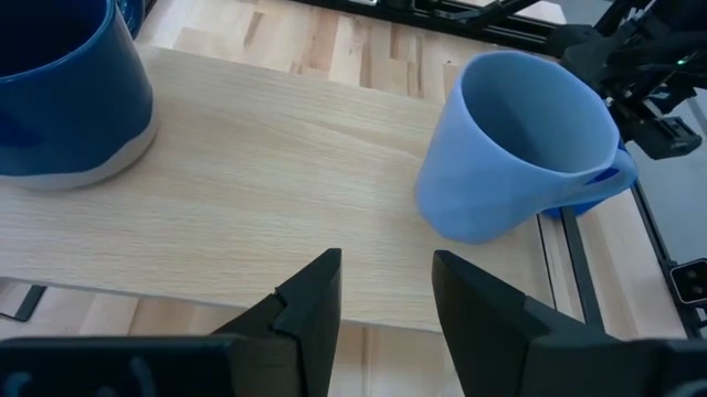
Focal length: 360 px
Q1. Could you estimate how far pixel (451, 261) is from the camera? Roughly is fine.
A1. 10 cm from the camera.

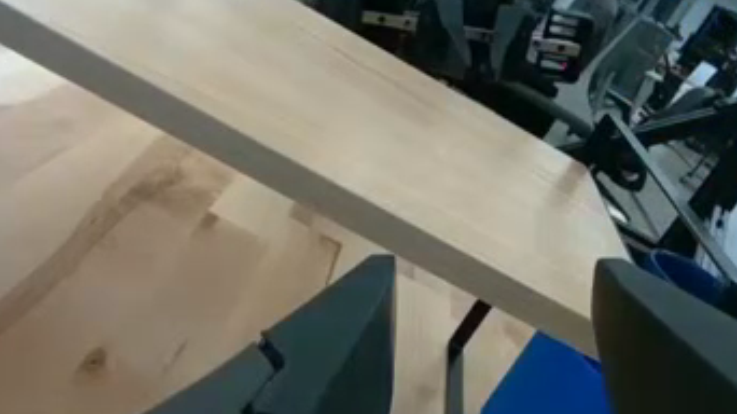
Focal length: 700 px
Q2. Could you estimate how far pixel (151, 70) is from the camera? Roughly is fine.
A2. 28 cm from the camera.

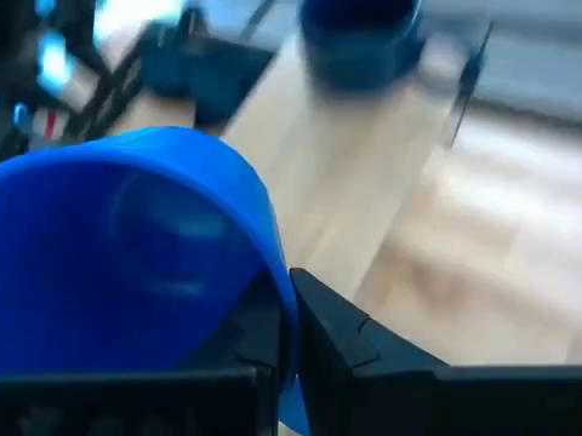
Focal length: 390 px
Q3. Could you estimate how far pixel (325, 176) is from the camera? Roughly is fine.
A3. 37 cm from the camera.

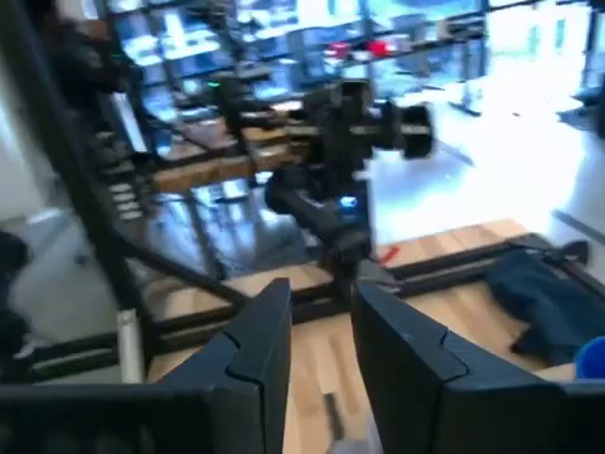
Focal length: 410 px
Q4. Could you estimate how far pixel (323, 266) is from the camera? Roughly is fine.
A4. 71 cm from the camera.

